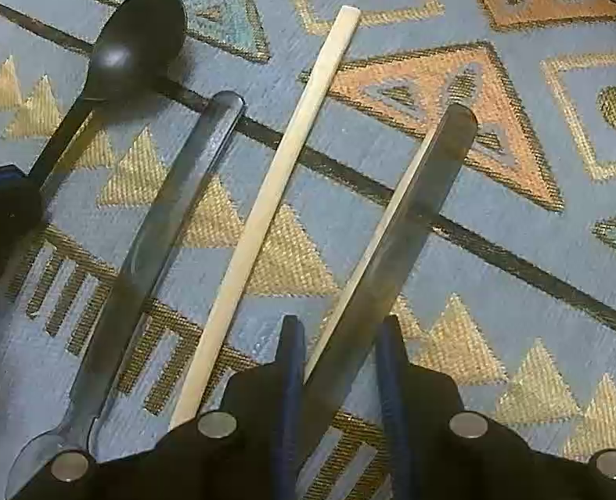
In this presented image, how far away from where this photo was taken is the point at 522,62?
13.6cm

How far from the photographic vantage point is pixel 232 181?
0.460 ft

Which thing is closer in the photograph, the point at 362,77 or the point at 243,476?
the point at 243,476

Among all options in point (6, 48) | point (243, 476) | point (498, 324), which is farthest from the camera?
point (6, 48)

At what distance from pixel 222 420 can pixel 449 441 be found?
4.0 cm

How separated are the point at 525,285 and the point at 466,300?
0.060 feet

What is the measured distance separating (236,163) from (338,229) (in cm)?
3.6

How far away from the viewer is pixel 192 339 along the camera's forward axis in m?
0.135

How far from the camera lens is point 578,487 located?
0.068 m

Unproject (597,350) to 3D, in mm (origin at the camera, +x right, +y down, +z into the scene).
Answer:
(84, 31, 122)

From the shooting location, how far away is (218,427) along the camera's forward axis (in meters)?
0.080

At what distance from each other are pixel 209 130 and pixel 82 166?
1.82 inches

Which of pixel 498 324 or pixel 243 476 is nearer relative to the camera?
pixel 243 476

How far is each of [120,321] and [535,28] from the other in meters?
0.164

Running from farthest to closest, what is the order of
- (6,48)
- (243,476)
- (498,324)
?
(6,48)
(498,324)
(243,476)

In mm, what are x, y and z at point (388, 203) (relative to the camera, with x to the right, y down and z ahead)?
(23, -13, 134)

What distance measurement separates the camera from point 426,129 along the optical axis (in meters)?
0.136

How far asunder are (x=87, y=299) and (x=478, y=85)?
0.139m

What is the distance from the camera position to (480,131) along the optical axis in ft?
0.440

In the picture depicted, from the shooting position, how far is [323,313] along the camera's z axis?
0.434 feet

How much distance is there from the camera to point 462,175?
13.3 cm

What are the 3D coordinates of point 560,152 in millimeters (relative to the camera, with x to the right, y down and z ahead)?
(76, -29, 131)

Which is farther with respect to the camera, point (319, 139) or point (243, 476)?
point (319, 139)
